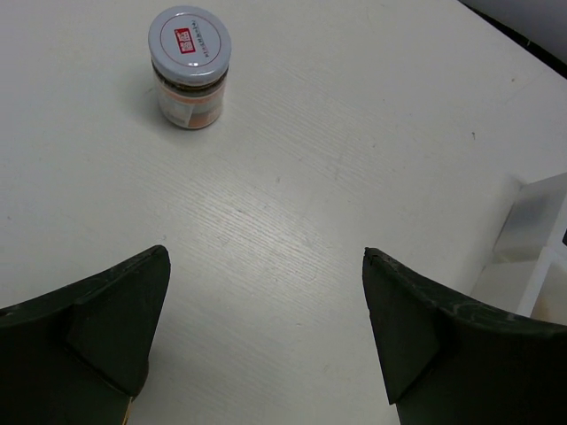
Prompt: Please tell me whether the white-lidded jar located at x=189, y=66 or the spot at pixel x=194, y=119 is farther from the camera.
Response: the spot at pixel x=194, y=119

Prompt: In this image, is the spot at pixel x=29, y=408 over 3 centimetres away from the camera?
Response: yes

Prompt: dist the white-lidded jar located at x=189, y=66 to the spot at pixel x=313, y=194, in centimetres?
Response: 17.2 centimetres

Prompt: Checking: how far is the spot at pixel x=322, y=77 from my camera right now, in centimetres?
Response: 39.1 centimetres

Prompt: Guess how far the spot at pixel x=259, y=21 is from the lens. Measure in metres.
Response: 0.385 metres

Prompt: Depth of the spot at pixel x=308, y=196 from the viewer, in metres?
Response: 0.361 metres

